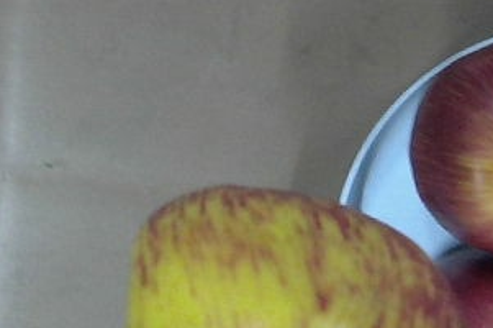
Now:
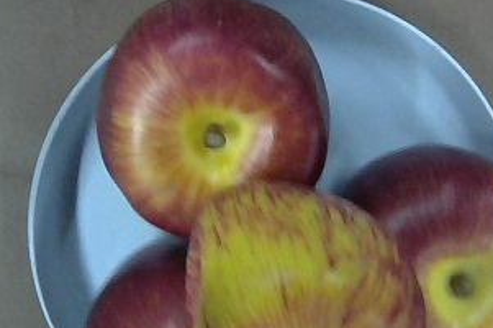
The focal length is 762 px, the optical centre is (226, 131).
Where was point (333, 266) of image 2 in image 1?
moved
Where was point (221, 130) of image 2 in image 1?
out of view
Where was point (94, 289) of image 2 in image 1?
hidden
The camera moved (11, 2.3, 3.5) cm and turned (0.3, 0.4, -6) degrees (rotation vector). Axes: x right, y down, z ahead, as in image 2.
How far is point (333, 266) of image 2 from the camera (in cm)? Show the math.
Match in image 1: it moved, so can't triangulate
Estimated depth ≈ 17.6 cm
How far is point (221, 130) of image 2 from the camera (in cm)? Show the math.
Match in image 1: out of view, so can't triangulate
Estimated depth ≈ 22.4 cm
